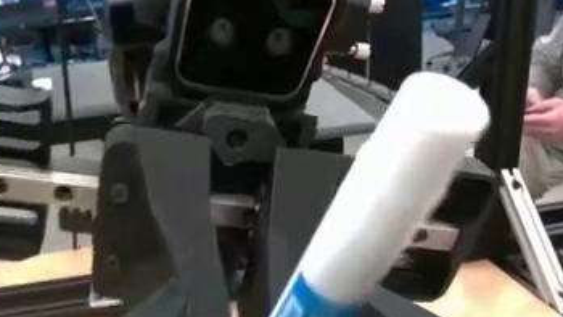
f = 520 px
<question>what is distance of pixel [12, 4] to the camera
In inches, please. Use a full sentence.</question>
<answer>The camera is separated from pixel [12, 4] by 39.2 inches.</answer>
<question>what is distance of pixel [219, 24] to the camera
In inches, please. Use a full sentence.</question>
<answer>The camera is separated from pixel [219, 24] by 6.5 inches.</answer>
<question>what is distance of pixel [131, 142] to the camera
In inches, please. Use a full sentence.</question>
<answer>The camera is separated from pixel [131, 142] by 5.6 inches.</answer>
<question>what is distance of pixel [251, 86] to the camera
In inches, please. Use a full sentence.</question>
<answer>The camera is separated from pixel [251, 86] by 7.1 inches.</answer>
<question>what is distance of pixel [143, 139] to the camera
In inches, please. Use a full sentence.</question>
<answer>The camera is separated from pixel [143, 139] by 5.7 inches.</answer>
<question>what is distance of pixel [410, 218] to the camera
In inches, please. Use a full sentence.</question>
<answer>The camera is separated from pixel [410, 218] by 2.8 inches.</answer>
